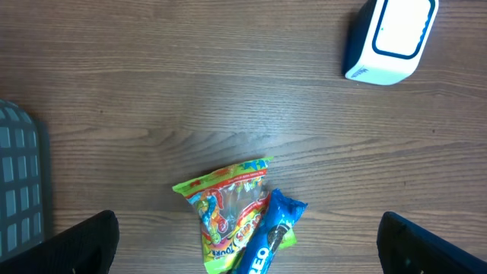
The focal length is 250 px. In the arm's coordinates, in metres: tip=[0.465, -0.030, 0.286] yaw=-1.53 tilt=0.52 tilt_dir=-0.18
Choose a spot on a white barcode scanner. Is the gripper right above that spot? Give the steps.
White barcode scanner: at (391, 27)
Where the gripper would land: (221, 170)
Error right in the image ~ 0.230 m
Error up in the image ~ 0.203 m
Image right, in the arm's axes = (cos(yaw), sin(yaw)) = (cos(-1.53), sin(-1.53)) = (0.041, -0.999)
Image up, in the arm's axes = (-sin(yaw), cos(yaw)) = (0.999, 0.041)
Move = error right * image right + error up * image up = 0.230 * (0.041, -0.999) + 0.203 * (0.999, 0.041) = (0.212, -0.221) m
Goal = tip + move = (0.465, -0.030) + (0.212, -0.221) = (0.677, -0.251) m
Length of the move = sqrt(0.212**2 + (-0.221)**2) = 0.306 m
Lined up (within 0.02 m)? 0.306 >= 0.02, so no
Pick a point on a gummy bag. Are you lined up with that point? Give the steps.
Gummy bag: at (227, 197)
Where the gripper would land: (221, 170)
Error right in the image ~ 0.009 m
Error up in the image ~ -0.034 m
Image right, in the arm's axes = (cos(yaw), sin(yaw)) = (cos(-1.53), sin(-1.53)) = (0.041, -0.999)
Image up, in the arm's axes = (-sin(yaw), cos(yaw)) = (0.999, 0.041)
Move = error right * image right + error up * image up = 0.009 * (0.041, -0.999) + (-0.034) * (0.999, 0.041) = (-0.034, -0.010) m
Goal = tip + move = (0.465, -0.030) + (-0.034, -0.010) = (0.431, -0.040) m
Length of the move = sqrt((-0.034)**2 + (-0.010)**2) = 0.035 m
Lined up (within 0.02 m)? 0.035 >= 0.02, so no
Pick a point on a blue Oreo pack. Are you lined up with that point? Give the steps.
Blue Oreo pack: at (286, 208)
Where the gripper would land: (221, 170)
Error right in the image ~ 0.091 m
Error up in the image ~ -0.052 m
Image right, in the arm's axes = (cos(yaw), sin(yaw)) = (cos(-1.53), sin(-1.53)) = (0.041, -0.999)
Image up, in the arm's axes = (-sin(yaw), cos(yaw)) = (0.999, 0.041)
Move = error right * image right + error up * image up = 0.091 * (0.041, -0.999) + (-0.052) * (0.999, 0.041) = (-0.048, -0.093) m
Goal = tip + move = (0.465, -0.030) + (-0.048, -0.093) = (0.417, -0.123) m
Length of the move = sqrt((-0.048)**2 + (-0.093)**2) = 0.105 m
Lined up (within 0.02 m)? 0.105 >= 0.02, so no
